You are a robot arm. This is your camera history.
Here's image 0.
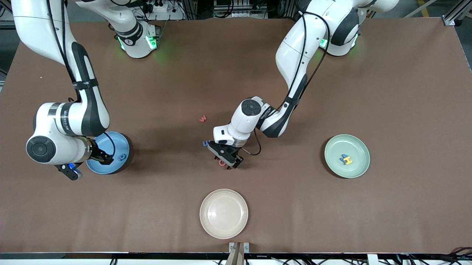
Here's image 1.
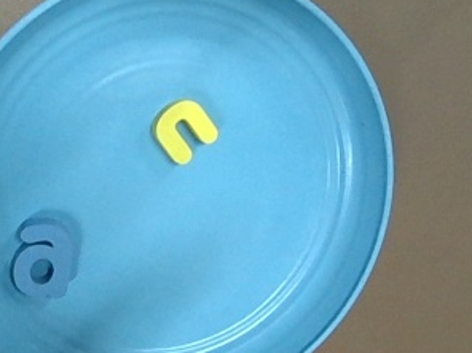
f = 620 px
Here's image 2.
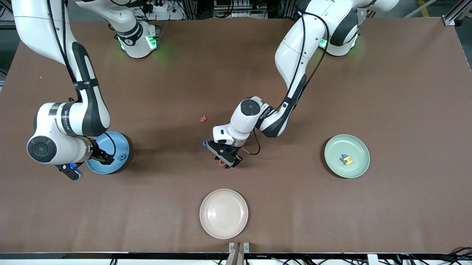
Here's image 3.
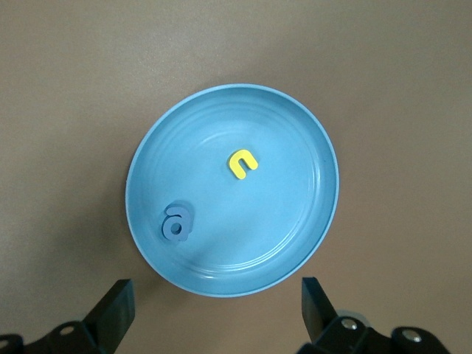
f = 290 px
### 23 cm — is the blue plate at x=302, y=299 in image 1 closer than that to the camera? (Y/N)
N

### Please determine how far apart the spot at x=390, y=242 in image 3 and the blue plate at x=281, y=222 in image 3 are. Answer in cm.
15.7

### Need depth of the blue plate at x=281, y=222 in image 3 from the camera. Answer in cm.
29.1

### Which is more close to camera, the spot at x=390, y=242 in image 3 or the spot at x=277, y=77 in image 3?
spot at x=277, y=77 in image 3

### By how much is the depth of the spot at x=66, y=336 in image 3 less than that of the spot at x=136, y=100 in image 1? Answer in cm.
15.8

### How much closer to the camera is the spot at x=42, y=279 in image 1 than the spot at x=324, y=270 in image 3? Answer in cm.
7.1

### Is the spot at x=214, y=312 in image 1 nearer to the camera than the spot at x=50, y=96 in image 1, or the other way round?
spot at x=50, y=96 in image 1

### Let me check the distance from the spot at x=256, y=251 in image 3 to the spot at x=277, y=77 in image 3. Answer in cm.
17.2

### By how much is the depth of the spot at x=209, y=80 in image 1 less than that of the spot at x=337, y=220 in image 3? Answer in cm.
5.2

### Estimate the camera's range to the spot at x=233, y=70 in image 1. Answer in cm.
26.8

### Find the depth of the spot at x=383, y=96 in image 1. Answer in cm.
30.4

